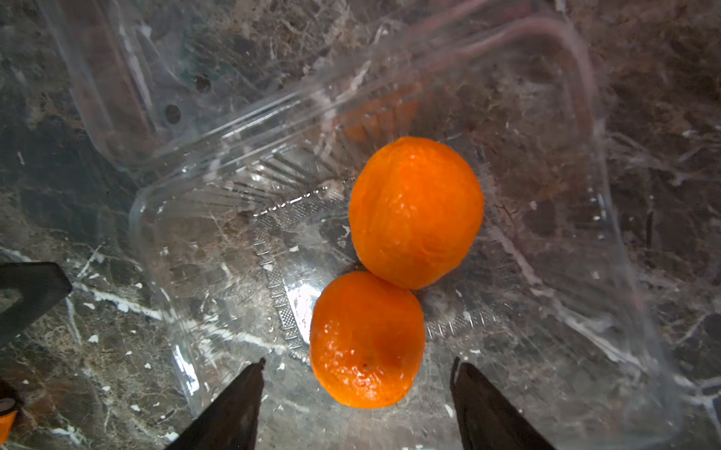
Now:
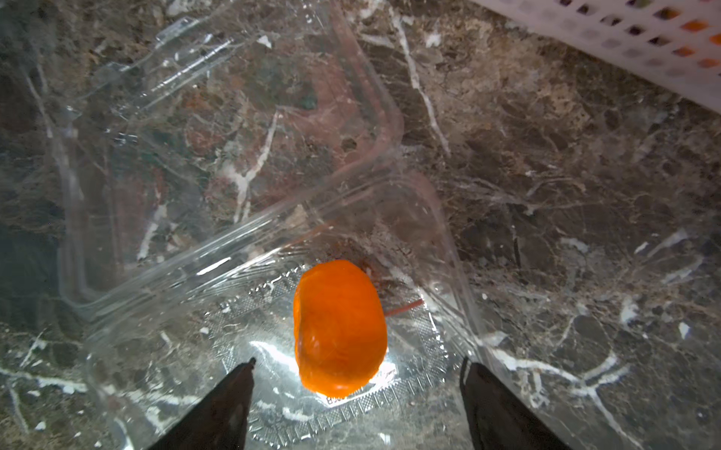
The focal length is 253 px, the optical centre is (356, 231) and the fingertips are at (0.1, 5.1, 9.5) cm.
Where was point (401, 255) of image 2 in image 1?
[504, 214]
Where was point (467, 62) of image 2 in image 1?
out of view
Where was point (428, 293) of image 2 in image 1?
[528, 261]
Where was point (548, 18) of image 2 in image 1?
out of view
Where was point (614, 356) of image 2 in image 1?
out of view
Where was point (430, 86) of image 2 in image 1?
[579, 8]
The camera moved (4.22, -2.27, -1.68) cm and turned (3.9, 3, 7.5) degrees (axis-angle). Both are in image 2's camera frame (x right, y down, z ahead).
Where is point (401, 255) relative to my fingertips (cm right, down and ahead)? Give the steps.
Same point in image 1: (504, 214)
Lens distortion: small
Corrected for the turn = (504, 214) rotated by (-3.9, -3, -7.5) degrees = (484, 214)
Parallax in x = 484 − 401 = 83 px
Pixels from centre = 484 − 356 = 128 px
Depth = (focal length × move right − pixels from centre × move ahead) / parallax = (253 × 4.22 − 128 × (-1.68)) / 83 = (1067.66 − (-215.04)) / 83 = 1282.7 / 83 = 15.5 cm
Right of the camera = (x − centre x) × depth / focal length = (401 − 356) × 15.5 / 253 = 2.8 cm
Down from the camera = (y − centre y) × depth / focal length = (255 − 231) × 15.5 / 253 = 1.5 cm
From the fingertips = (right, down, depth) − fingertips = (2.8, 1.5, 15.5) − (0.1, 5.1, 9.5) = (2.7, -3.6, 6.0) cm
Between the fingers? no
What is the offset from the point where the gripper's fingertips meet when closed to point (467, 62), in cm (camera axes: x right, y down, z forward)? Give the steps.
Same point in image 1: out of view, so can't triangulate
Depth by eye ≈ 14.5 cm
Right of the camera ≈ 6.4 cm
Down from the camera ≈ -9.1 cm
From the fingertips = (right, down, depth) − fingertips = (6.4, -9.1, 14.5) − (0.1, 5.1, 9.5) = (6.3, -14.2, 5.0) cm
Between the fingers? no
